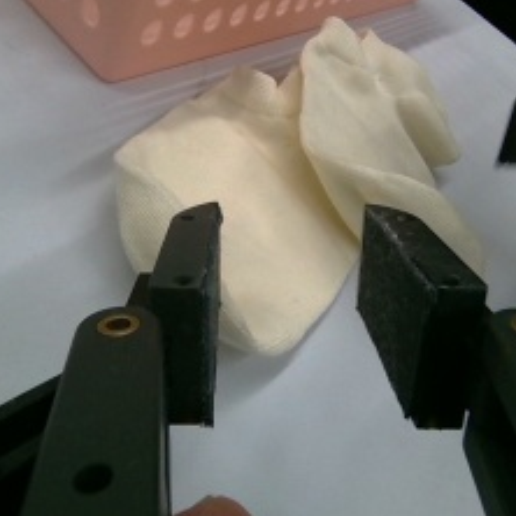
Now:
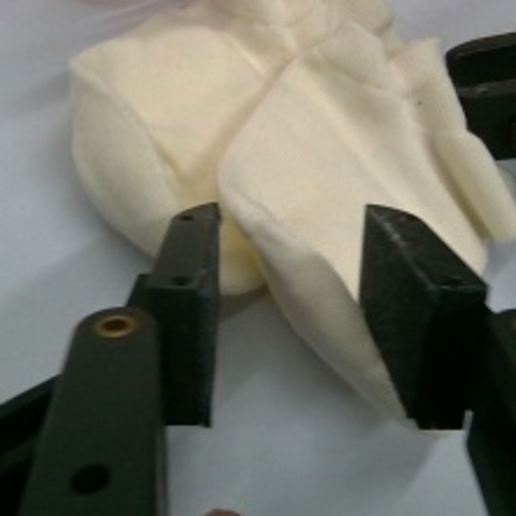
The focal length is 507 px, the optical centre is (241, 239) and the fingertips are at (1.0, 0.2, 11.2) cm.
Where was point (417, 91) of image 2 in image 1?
[394, 168]
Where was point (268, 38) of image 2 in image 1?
[273, 127]
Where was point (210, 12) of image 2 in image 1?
[221, 103]
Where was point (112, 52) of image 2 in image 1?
[145, 144]
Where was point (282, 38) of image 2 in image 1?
[285, 127]
